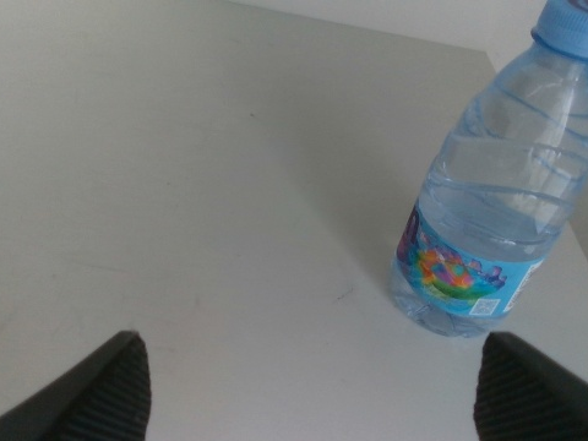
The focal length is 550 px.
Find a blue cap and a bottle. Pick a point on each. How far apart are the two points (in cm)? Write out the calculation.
Blue cap: pixel (583, 28), depth ≈ 19.6 cm
Bottle: pixel (510, 169), depth ≈ 22.7 cm
Gap across the image ≈ 4.9 cm
Depth gap = 22.7 − 19.6 = 3.1 cm
Total distance = √(gap across the image² + depth gap²) = √(4.9² + 3.1²) = 5.8 cm
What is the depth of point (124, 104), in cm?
39.8
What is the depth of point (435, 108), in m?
0.483
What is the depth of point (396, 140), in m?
0.431
